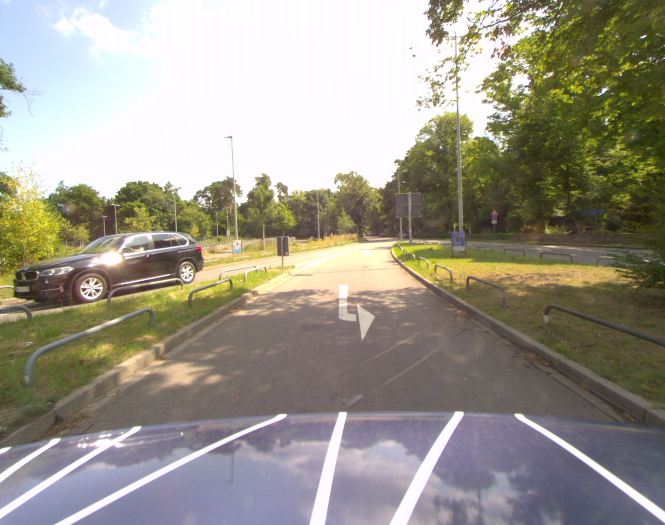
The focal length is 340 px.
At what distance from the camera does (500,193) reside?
135 feet

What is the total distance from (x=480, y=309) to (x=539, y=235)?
30.9m

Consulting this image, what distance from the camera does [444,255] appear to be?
16386 mm

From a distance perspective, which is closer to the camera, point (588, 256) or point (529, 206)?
point (588, 256)

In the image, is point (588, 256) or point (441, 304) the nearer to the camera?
point (441, 304)

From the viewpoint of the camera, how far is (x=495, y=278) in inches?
378

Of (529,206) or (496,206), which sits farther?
(496,206)

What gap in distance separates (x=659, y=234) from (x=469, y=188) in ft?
161

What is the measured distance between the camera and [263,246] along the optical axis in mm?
33538

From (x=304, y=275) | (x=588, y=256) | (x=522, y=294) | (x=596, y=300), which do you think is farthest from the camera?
(x=588, y=256)

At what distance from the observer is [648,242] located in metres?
4.89

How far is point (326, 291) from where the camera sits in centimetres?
968

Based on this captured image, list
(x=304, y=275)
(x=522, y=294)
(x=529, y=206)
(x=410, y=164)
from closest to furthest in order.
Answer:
(x=522, y=294) → (x=304, y=275) → (x=529, y=206) → (x=410, y=164)

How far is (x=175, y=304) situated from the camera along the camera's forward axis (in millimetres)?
7214

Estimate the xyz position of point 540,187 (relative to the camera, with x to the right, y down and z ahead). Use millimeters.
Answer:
(22454, -8126, 35728)

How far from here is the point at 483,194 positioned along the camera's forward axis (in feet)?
161

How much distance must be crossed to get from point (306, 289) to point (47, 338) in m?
5.94

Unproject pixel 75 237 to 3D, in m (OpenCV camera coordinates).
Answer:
(-47.82, -4.83, 65.89)

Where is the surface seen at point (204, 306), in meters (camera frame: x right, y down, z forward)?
(-2.49, 0.84, 6.95)

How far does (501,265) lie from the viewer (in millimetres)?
11996

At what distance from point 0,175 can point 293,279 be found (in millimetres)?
16053

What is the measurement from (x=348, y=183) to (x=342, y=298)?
2798 inches

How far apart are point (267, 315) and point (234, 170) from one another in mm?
19670
